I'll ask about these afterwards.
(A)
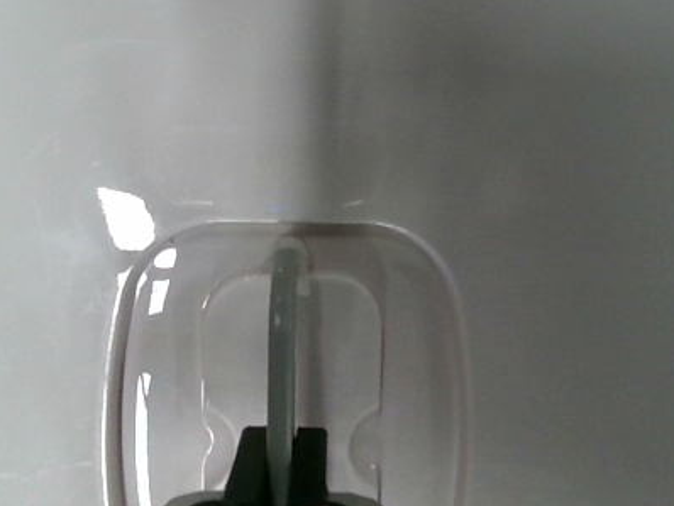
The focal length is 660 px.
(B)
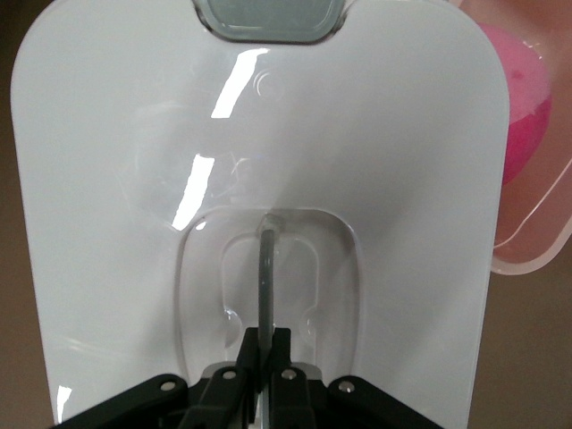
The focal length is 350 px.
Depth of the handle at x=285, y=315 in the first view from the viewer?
It's roughly 0.169 metres from the lens.
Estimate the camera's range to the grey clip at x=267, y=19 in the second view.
It's roughly 0.149 metres from the lens.
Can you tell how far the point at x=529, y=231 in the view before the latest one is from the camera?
Maybe 0.201 metres.
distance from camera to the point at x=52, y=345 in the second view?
The point at x=52, y=345 in the second view sits about 0.173 metres away.
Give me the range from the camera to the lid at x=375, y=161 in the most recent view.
The lid at x=375, y=161 in the most recent view sits about 0.170 metres away.
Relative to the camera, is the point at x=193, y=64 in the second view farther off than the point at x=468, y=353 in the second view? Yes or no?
no
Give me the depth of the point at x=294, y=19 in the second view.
0.150 metres or so.
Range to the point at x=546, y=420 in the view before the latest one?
Approximately 0.211 metres.
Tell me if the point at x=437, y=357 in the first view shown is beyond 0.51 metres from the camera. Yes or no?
no
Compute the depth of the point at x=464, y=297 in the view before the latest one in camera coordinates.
I'd say 0.204 metres.
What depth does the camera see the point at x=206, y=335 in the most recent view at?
Maybe 0.188 metres.
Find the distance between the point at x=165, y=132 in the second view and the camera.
It's about 0.160 metres away.
